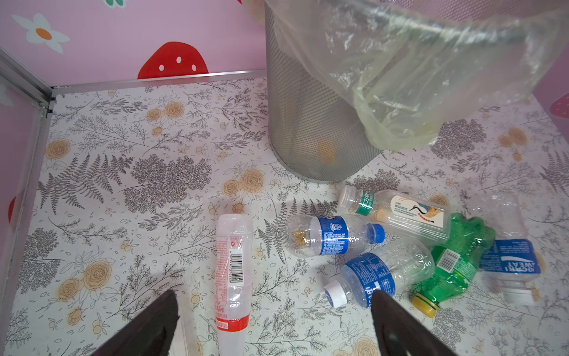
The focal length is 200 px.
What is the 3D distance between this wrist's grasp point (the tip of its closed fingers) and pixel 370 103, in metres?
0.148

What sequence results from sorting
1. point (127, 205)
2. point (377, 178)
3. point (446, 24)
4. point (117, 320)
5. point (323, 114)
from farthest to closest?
point (377, 178) → point (127, 205) → point (117, 320) → point (323, 114) → point (446, 24)

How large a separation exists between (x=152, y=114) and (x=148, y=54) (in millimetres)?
118

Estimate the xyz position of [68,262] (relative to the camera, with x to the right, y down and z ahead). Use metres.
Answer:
(-0.327, 0.110, 0.313)

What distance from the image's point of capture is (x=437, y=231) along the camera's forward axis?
301 millimetres

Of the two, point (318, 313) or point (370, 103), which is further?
point (318, 313)

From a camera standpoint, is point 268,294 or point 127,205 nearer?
point 268,294

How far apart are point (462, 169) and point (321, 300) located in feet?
1.282

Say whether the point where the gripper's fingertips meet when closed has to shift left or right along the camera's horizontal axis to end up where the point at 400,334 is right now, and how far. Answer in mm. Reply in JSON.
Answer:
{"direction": "right", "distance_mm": 46}

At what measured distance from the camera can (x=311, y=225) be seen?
0.301 m

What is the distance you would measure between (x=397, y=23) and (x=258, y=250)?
30.9 centimetres

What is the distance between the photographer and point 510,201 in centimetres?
39.6

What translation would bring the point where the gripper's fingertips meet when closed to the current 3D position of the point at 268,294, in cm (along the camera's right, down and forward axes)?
(-1.1, 10.9, 22.4)

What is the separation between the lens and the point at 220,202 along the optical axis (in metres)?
0.360

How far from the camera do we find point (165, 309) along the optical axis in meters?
0.082

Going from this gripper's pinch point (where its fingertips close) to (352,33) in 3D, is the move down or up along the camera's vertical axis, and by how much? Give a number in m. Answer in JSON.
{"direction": "up", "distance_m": 0.138}

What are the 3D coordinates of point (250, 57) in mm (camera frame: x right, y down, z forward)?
(-60, -278, 457)

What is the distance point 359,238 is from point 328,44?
249 mm

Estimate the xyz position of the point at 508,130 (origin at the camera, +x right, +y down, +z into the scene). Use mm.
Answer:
(536, -124, 460)

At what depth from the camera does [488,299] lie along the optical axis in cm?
33.8

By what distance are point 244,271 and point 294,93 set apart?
223 millimetres

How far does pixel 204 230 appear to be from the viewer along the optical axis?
343mm

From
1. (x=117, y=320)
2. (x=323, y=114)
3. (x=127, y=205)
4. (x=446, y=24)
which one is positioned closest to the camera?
(x=446, y=24)

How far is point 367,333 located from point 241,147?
0.367 m

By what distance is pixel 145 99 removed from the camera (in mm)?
419

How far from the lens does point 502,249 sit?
31.5 cm

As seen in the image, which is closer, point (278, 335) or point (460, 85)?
point (460, 85)
